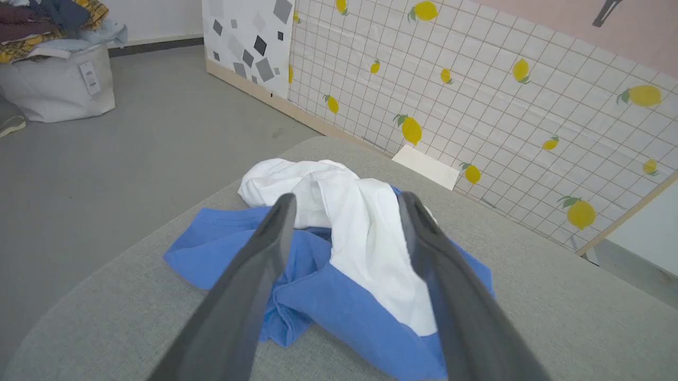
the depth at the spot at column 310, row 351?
0.229 metres

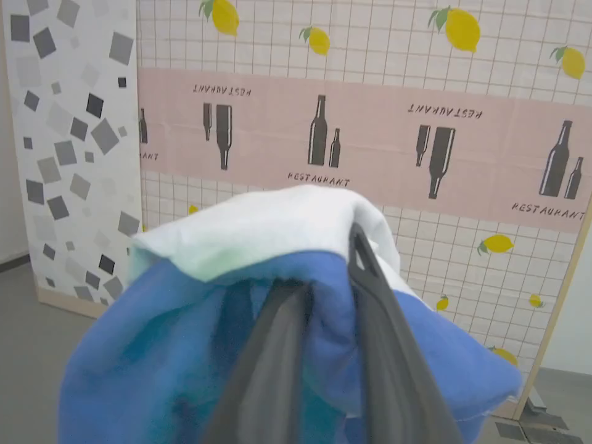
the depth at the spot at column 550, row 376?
1.018 metres

